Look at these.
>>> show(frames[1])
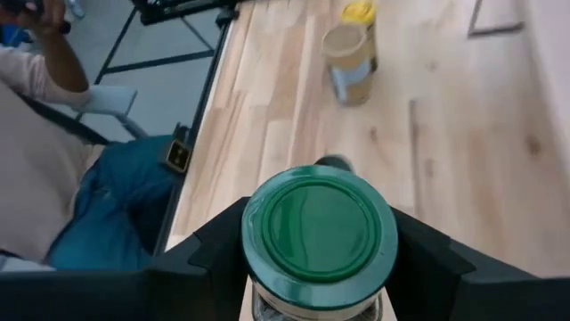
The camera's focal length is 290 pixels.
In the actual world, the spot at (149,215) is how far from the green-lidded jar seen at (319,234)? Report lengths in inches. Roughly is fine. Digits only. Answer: 36
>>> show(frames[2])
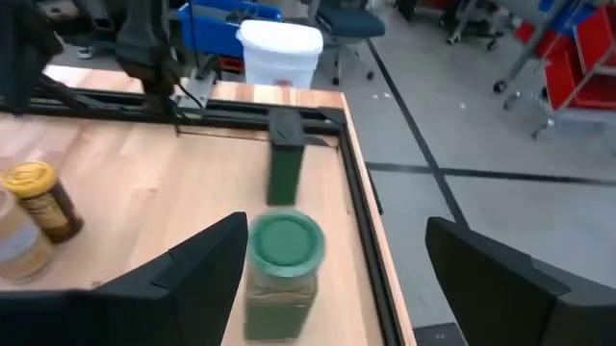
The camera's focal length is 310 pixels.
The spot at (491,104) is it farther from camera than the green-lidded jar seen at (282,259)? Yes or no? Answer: Yes
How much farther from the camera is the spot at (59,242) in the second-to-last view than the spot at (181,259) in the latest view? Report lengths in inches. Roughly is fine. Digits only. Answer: 26
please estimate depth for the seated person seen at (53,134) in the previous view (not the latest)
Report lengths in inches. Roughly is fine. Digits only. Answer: 32
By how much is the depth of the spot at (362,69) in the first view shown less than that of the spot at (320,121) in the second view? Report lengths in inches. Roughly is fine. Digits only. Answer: 11
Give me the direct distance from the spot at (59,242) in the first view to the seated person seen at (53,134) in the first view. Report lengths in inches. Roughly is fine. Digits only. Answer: 12
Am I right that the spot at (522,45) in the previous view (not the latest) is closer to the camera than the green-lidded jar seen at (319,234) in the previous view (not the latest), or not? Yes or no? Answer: No
